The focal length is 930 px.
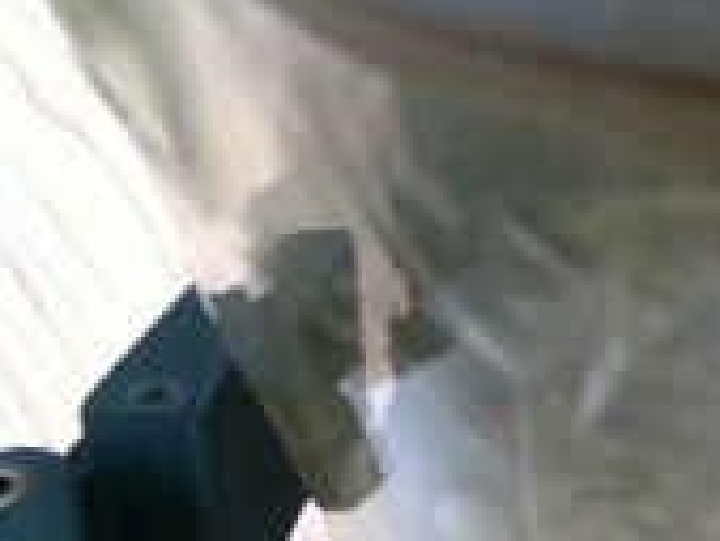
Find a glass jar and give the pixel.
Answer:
[653,253]

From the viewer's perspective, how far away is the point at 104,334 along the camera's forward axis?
0.780 ft

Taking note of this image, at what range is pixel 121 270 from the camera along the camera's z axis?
0.249m

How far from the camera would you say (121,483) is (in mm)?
76

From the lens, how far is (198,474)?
0.074m

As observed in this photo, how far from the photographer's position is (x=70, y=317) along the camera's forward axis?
243mm

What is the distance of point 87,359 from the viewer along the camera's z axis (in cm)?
23.4

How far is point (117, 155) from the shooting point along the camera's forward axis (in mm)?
273

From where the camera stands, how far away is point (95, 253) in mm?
254
